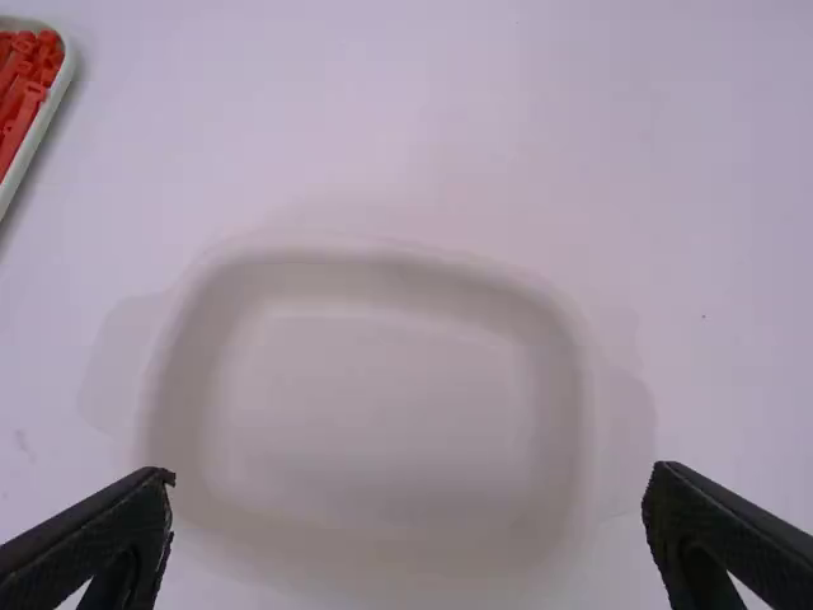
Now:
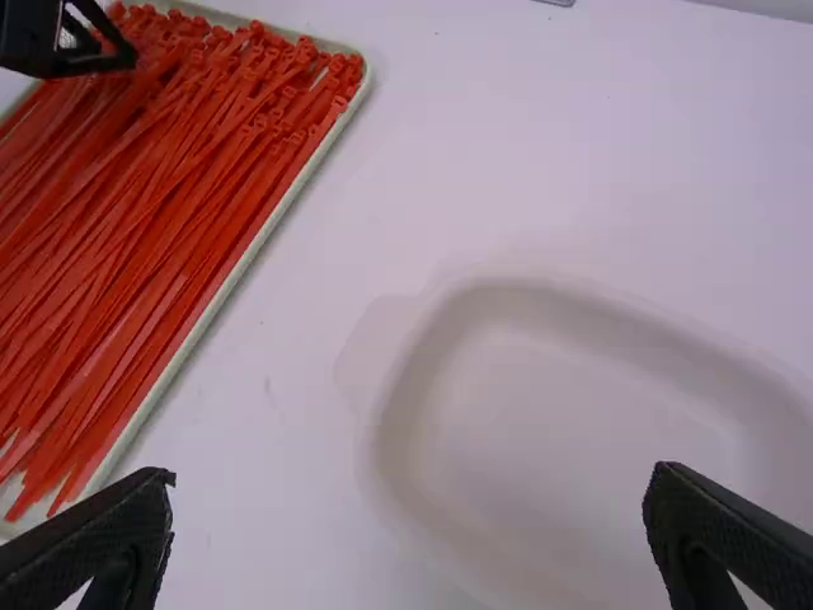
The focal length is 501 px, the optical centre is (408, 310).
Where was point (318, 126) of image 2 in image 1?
[14, 121]
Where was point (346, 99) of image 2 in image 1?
[44, 85]
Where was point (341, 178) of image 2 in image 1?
[63, 178]
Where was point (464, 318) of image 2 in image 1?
[229, 302]
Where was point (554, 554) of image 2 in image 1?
[372, 511]
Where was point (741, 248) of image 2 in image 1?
[487, 174]
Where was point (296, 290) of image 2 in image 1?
[33, 318]
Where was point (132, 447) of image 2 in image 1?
out of view
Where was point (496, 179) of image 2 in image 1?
[243, 149]
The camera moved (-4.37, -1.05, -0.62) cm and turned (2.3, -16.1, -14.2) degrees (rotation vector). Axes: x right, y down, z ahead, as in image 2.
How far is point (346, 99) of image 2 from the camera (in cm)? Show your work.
Match in image 1: (44, 85)
Lens distortion: small
With the camera's turn undone = (44, 85) rotated by (-2.3, 16.1, 14.2) degrees = (281, 81)
Parallax in x = 281 - 346 = -65 px
Pixels from centre = 281 - 408 = -127 px
Depth = (focal length * move right - pixels from centre * move ahead) / parallax = (501 * (-4.37) - (-127) * (-0.62)) / (-65) = (-2189.37 - 78.74) / (-65) = -2268.11 / (-65) = 34.9 cm
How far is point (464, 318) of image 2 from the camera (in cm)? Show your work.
Match in image 1: (229, 302)
Lens distortion: small
With the camera's turn undone = (229, 302) rotated by (-2.3, 16.1, 14.2) degrees = (380, 298)
Parallax in x = 380 - 464 = -84 px
Pixels from centre = 380 - 408 = -28 px
Depth = (focal length * move right - pixels from centre * move ahead) / parallax = (501 * (-4.37) - (-28) * (-0.62)) / (-84) = (-2189.37 - 17.36) / (-84) = -2206.73 / (-84) = 26.3 cm
